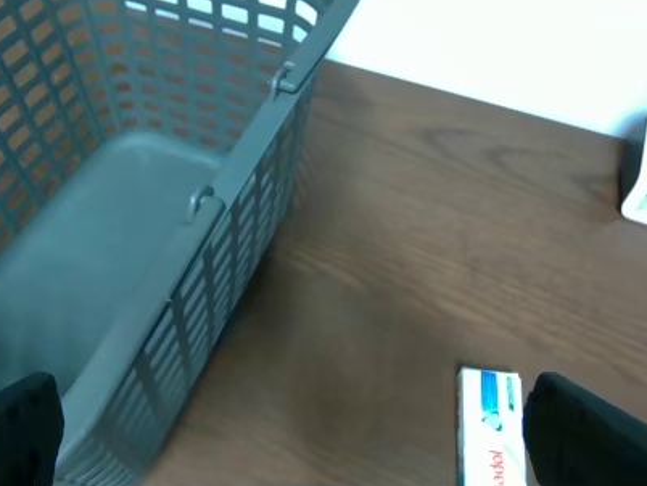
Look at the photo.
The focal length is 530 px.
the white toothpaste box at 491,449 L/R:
right
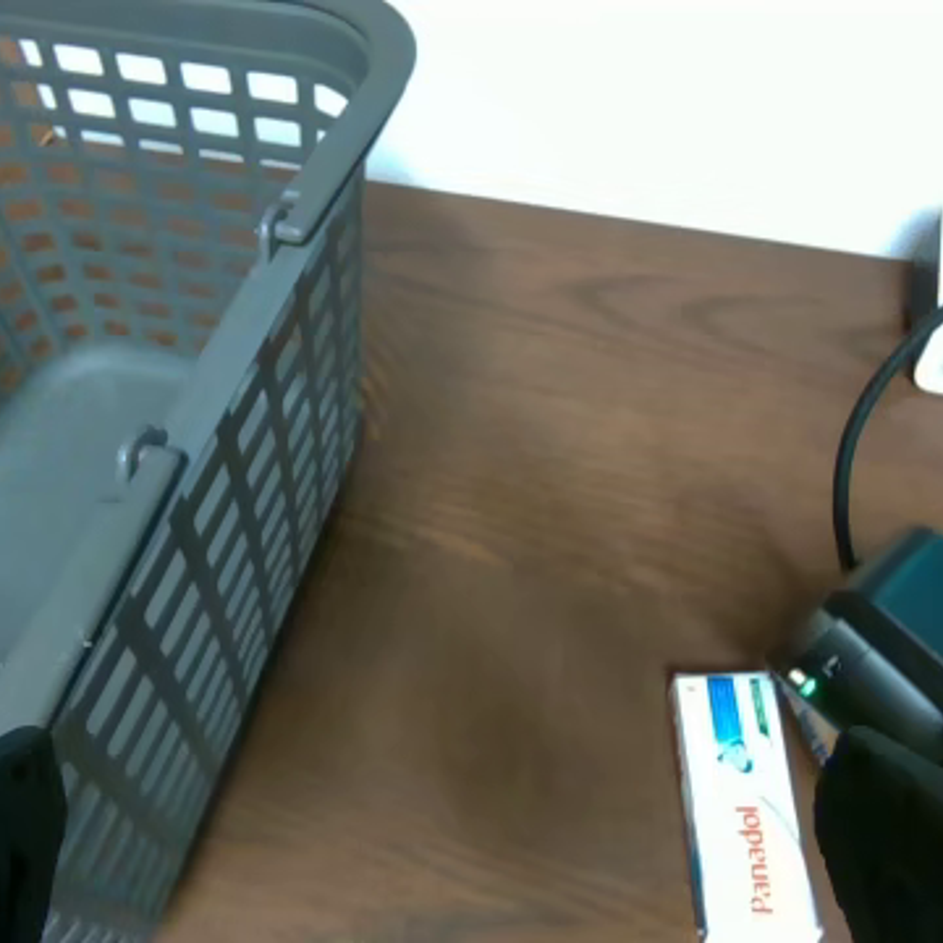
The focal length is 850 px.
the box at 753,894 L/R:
right
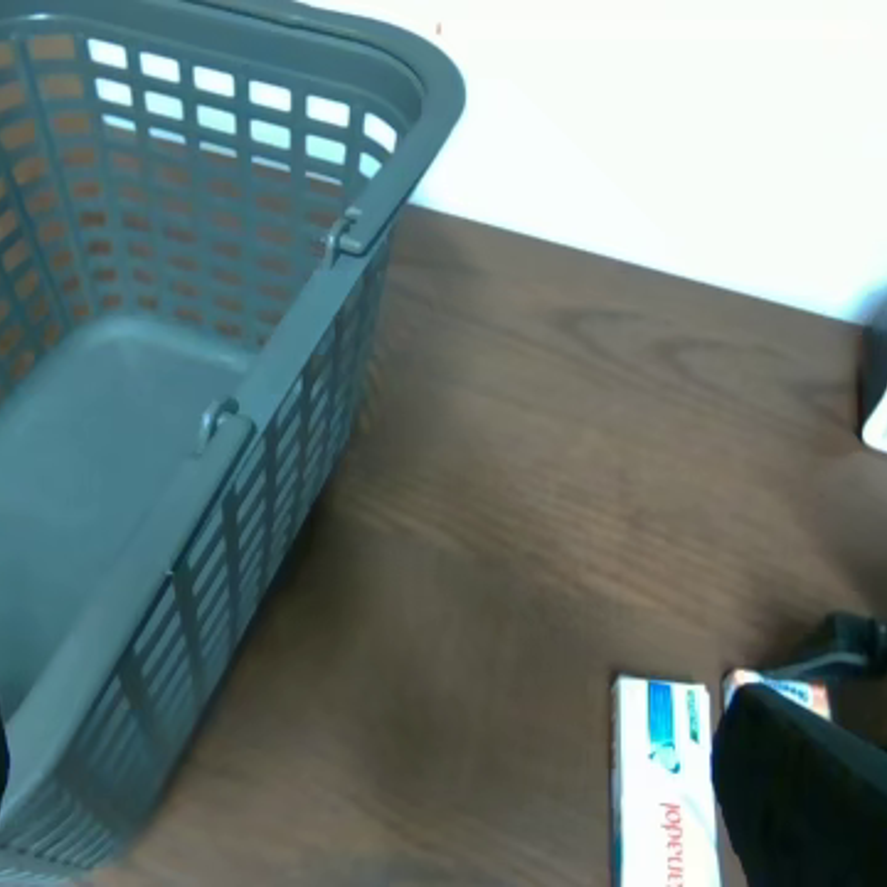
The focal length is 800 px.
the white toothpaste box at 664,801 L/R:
right
